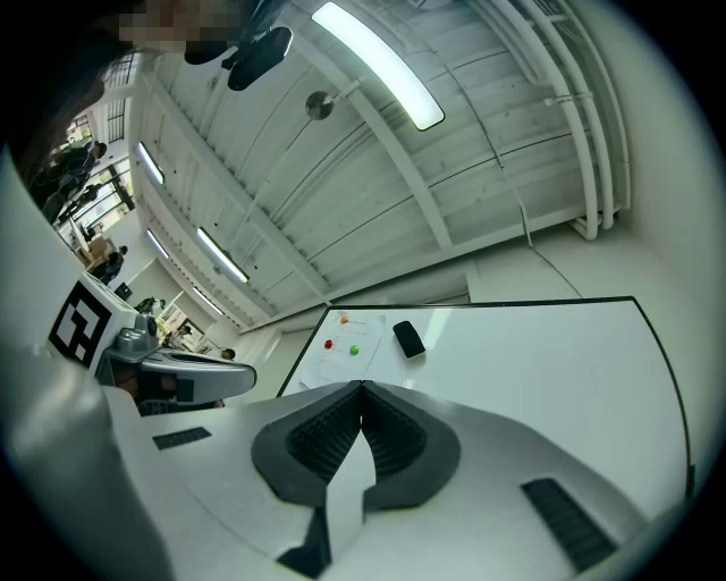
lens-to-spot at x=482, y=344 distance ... 373mm
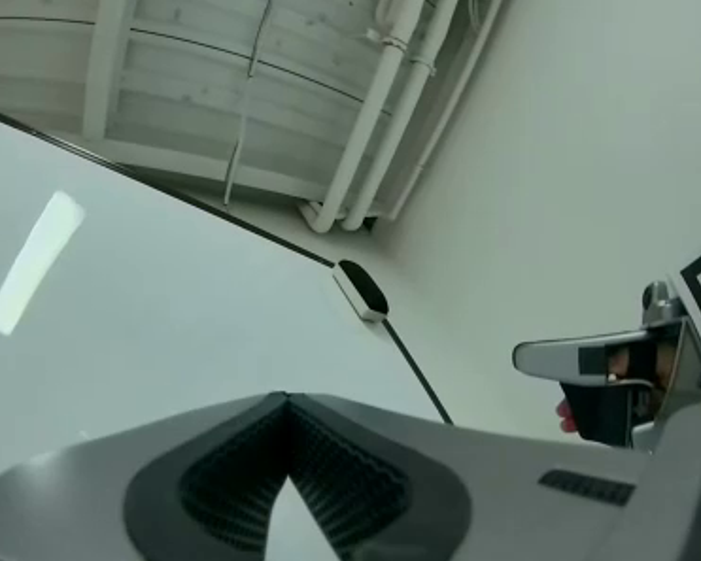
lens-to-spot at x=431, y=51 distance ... 1085mm
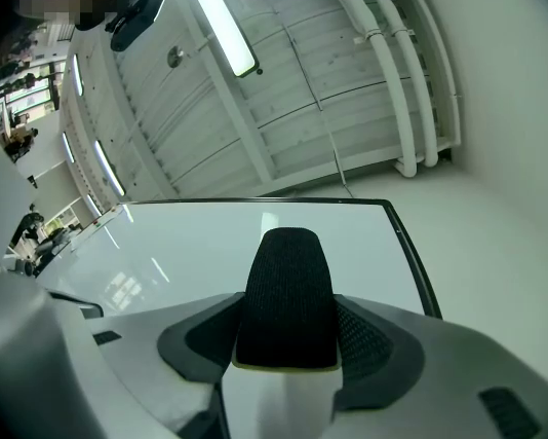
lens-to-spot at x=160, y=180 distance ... 2024mm
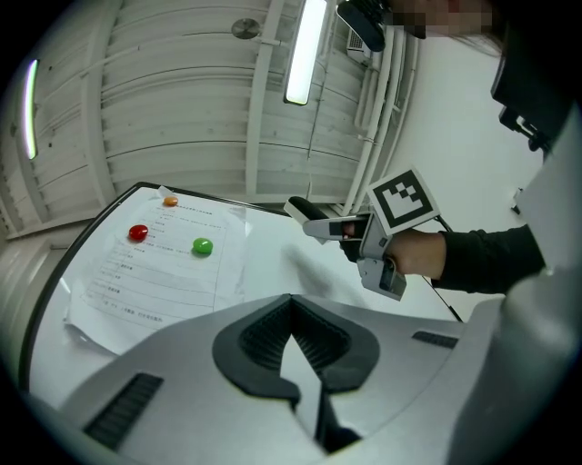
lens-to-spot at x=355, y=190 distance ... 1478mm
